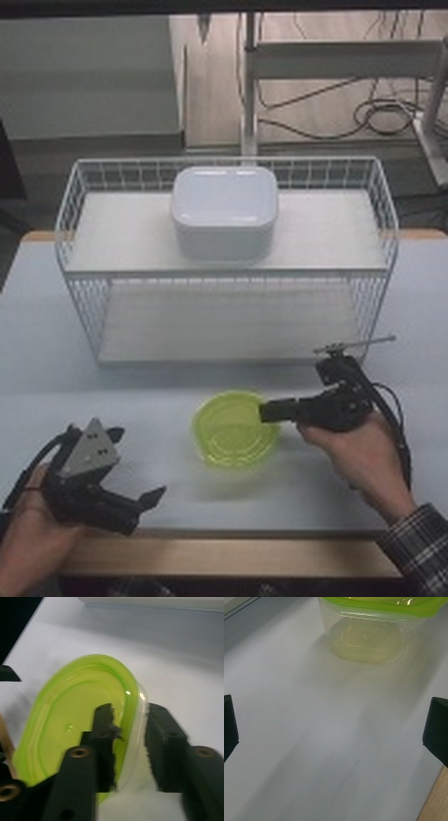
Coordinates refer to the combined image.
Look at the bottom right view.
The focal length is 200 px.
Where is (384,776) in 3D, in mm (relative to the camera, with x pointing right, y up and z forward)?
(30, -43, 132)

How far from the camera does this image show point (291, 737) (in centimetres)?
14.2

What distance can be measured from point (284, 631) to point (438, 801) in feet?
0.632

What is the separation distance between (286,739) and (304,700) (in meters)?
0.035

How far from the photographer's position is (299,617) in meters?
0.215

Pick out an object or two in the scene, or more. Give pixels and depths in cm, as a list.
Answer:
- bowl (370, 629): 21.0 cm

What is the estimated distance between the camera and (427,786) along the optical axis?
13.1 centimetres

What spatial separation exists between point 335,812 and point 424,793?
5.5 cm

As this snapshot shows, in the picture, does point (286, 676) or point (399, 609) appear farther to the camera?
point (286, 676)

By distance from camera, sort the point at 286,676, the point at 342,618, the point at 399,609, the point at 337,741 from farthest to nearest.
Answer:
the point at 342,618
the point at 286,676
the point at 337,741
the point at 399,609

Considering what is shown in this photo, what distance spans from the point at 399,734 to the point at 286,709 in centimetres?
8.4

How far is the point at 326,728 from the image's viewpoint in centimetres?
14.7

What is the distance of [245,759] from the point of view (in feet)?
0.430

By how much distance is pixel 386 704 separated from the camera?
0.162 metres

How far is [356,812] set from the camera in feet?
0.393

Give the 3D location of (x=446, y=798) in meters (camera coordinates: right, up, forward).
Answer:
(0.068, -0.056, 0.132)

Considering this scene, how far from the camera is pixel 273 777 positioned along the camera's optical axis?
0.126 metres

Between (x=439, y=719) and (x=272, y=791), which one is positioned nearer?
(x=439, y=719)
